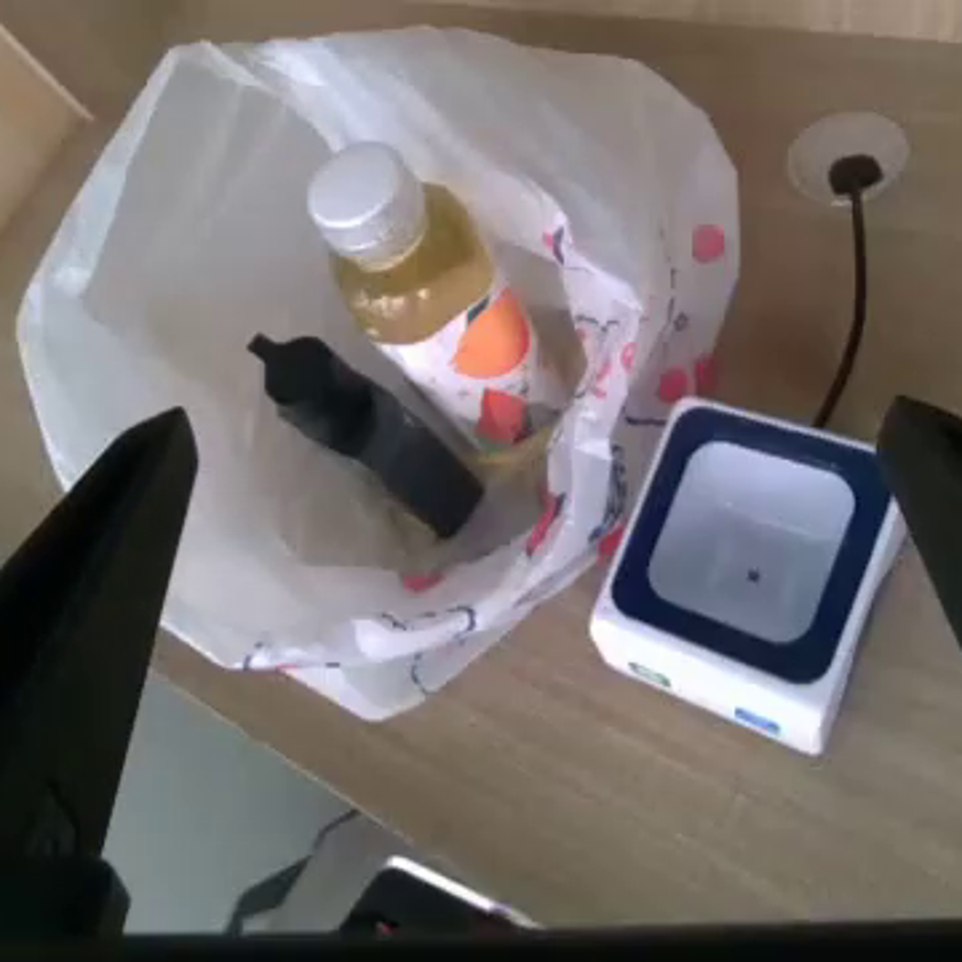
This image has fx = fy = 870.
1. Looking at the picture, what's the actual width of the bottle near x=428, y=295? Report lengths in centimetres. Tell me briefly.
Width-wise, the bottle near x=428, y=295 comes in at 5.6cm.
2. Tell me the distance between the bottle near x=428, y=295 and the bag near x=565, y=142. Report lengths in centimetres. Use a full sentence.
In the real scene, the bottle near x=428, y=295 and the bag near x=565, y=142 are separated by 9.5cm, point to point.
